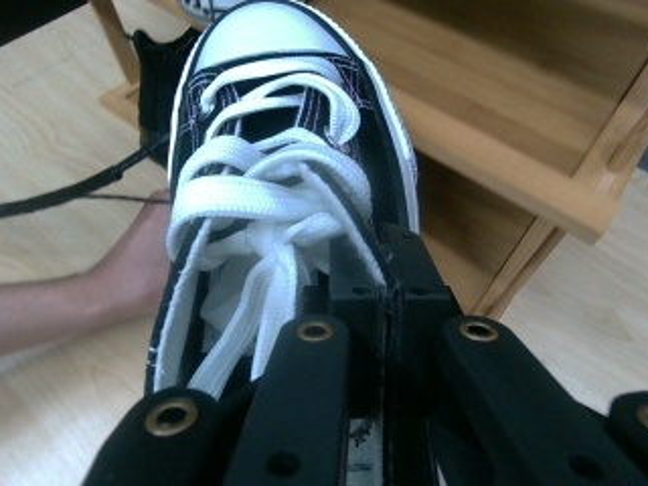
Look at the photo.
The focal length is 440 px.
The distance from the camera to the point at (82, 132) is forty-seven centimetres.
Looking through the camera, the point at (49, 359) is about thirty-four centimetres away.
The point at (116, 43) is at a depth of forty-five centimetres.
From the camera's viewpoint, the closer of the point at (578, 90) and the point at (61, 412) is the point at (578, 90).
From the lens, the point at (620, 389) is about thirty-three centimetres away.
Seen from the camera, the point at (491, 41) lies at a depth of twenty-five centimetres.
